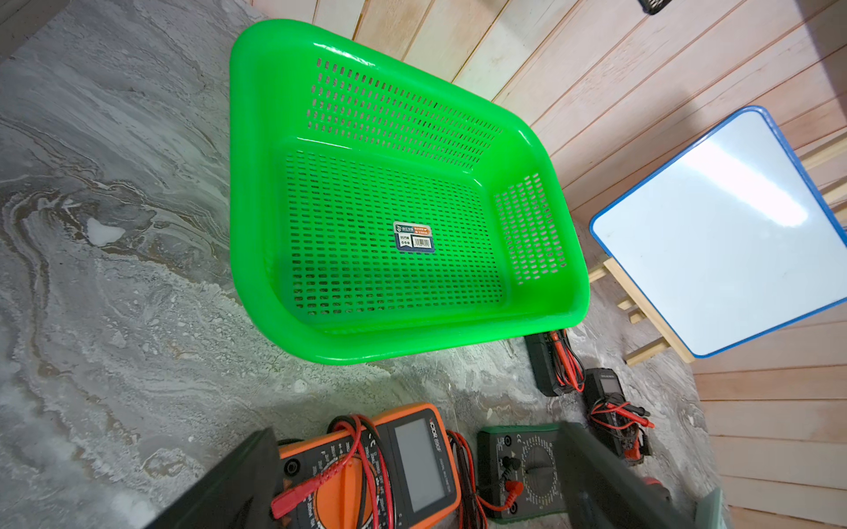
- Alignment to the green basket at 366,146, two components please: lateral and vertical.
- Left by 0.059 m; up by 0.052 m.
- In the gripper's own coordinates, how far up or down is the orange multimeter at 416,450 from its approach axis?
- Down by 0.143 m.
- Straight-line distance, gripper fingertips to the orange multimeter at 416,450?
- Approx. 0.169 m.
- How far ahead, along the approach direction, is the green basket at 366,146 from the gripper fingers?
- Approx. 0.313 m.
